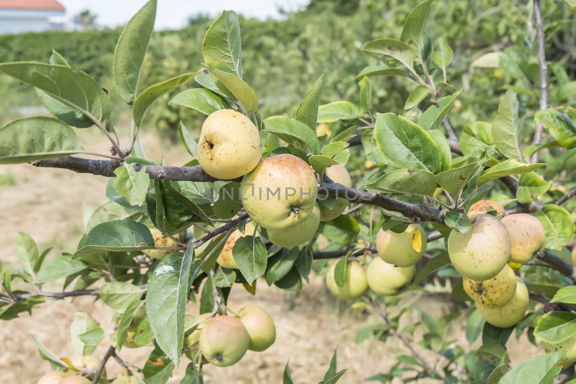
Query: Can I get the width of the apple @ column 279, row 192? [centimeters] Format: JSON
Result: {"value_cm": 6.6}
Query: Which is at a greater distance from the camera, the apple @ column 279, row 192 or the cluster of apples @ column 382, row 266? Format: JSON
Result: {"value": "cluster of apples"}
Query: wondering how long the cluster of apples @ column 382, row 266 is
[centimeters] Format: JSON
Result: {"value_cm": 13.7}
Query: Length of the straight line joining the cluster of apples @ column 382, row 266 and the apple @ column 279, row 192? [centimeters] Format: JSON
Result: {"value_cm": 33.4}
